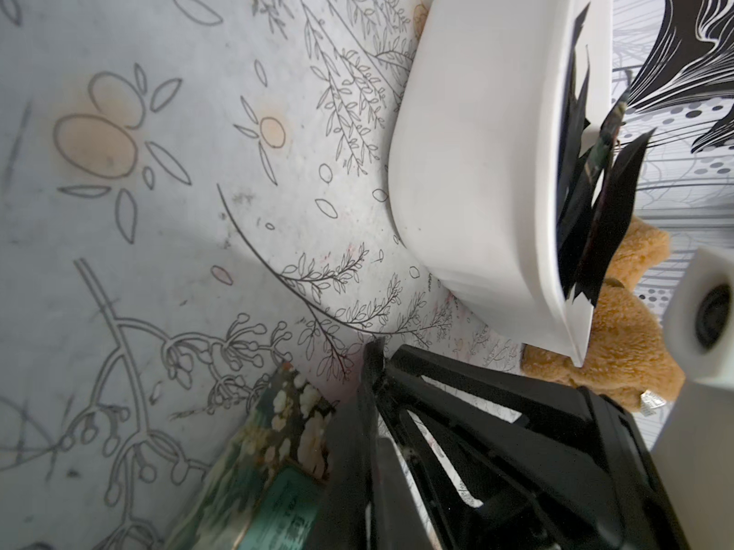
The tan plush toy at (x=620, y=342) sits 33.3 cm from the camera.
In this image, the depth of the tea bag at (x=267, y=457) is roughly 9.8 cm.
The picture puts the spot at (x=170, y=343) at a depth of 7.4 cm.
Relative to the camera, the spot at (x=286, y=457) sits at a depth of 10.5 cm.
Of the spot at (x=297, y=365) and the spot at (x=149, y=373), the one in front from the camera's view is the spot at (x=149, y=373).
The nearer to the camera, of the spot at (x=98, y=171) and the spot at (x=480, y=237), is the spot at (x=98, y=171).
Looking through the camera, the spot at (x=147, y=71) is about 6.5 cm away.
Measured in 3D, the distance from the tan plush toy at (x=620, y=342) to the spot at (x=147, y=71) is 42.8 cm.
